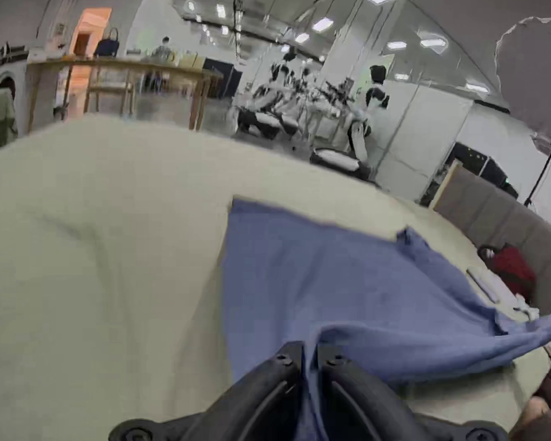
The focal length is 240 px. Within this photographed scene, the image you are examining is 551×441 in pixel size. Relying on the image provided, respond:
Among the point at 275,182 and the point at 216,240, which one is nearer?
the point at 216,240

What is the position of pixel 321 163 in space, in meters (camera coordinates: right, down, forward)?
(0.501, -0.644, 2.578)

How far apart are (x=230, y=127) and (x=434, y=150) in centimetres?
317.0

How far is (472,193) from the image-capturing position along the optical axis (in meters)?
0.998

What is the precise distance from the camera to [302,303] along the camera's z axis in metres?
0.272

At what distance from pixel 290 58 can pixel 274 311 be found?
4.019 meters

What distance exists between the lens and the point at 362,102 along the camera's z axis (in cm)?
231.3

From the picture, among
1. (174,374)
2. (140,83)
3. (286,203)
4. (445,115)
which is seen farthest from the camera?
(140,83)

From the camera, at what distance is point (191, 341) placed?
20.1 centimetres

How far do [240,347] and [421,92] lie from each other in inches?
150.90

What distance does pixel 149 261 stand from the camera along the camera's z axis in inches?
10.75

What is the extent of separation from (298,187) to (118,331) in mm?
615

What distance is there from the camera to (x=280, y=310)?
0.823 feet

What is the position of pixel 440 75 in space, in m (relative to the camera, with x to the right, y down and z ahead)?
(5.830, -5.633, 6.297)

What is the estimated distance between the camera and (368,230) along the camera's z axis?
0.599 meters

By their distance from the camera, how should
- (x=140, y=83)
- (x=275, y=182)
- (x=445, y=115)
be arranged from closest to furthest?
(x=275, y=182)
(x=445, y=115)
(x=140, y=83)

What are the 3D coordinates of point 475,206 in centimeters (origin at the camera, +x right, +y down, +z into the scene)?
(106.5, -10.1, 96.5)

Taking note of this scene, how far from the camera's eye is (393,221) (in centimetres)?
76.0

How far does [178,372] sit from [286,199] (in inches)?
18.83

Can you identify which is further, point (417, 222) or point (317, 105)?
point (317, 105)

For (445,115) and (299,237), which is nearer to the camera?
(299,237)

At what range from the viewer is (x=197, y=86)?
151.9 cm

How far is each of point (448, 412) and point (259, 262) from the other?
331 mm
